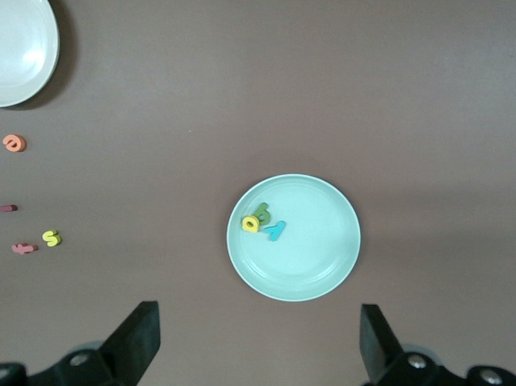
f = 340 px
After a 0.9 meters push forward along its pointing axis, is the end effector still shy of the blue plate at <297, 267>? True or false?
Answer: false
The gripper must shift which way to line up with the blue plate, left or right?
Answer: right
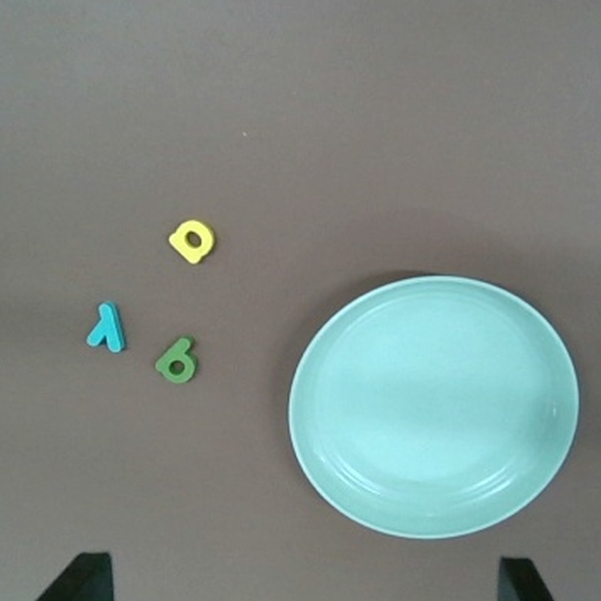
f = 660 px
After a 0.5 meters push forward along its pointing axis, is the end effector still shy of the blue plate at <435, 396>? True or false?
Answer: false
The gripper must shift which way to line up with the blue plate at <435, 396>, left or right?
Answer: right
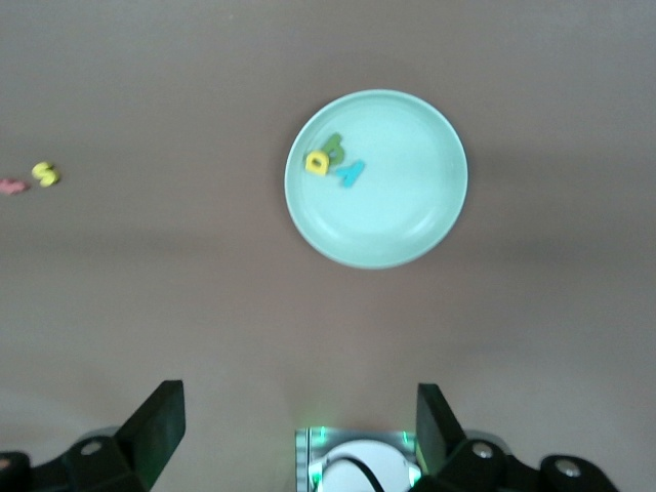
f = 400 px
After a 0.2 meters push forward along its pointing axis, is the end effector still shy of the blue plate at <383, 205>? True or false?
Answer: true
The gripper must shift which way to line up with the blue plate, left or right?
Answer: right
